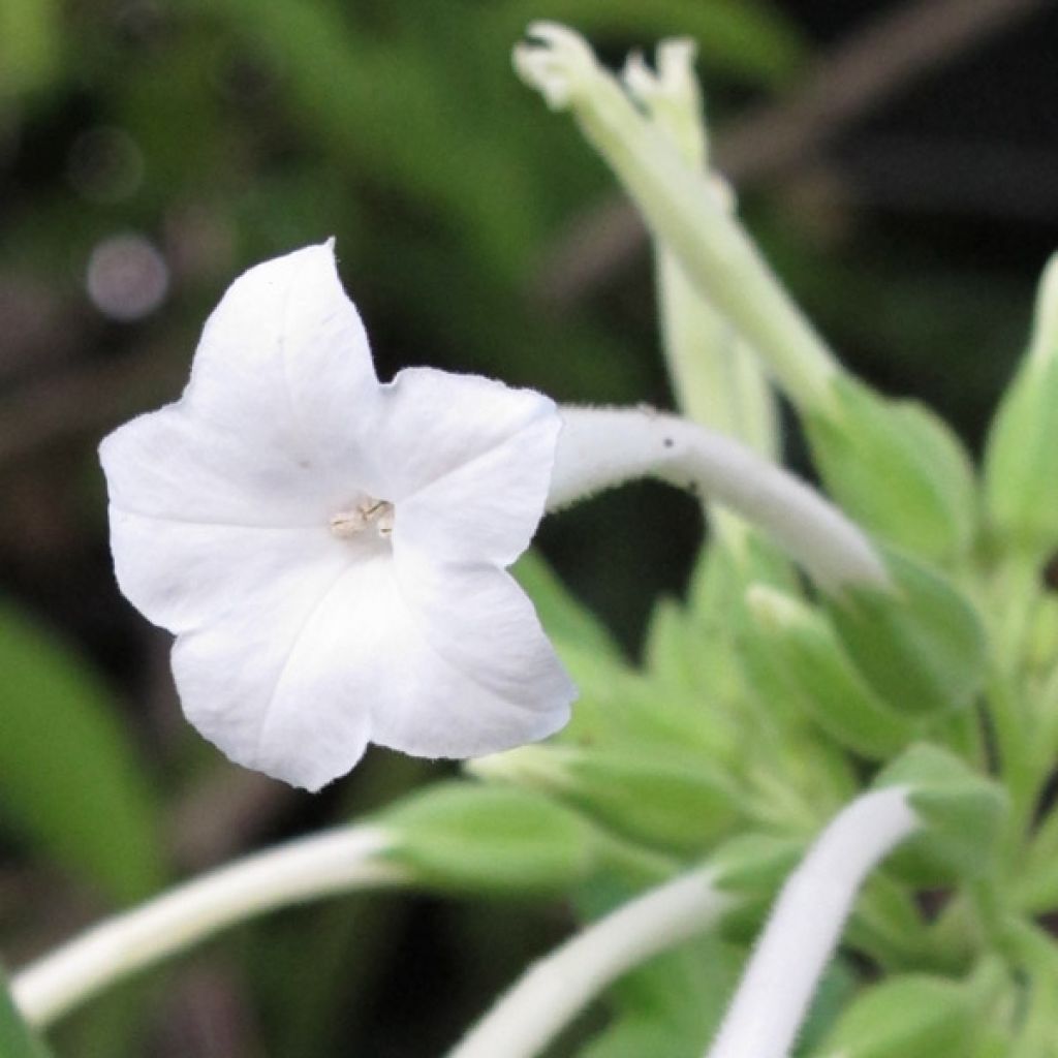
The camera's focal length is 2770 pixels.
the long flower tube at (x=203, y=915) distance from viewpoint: 20 centimetres
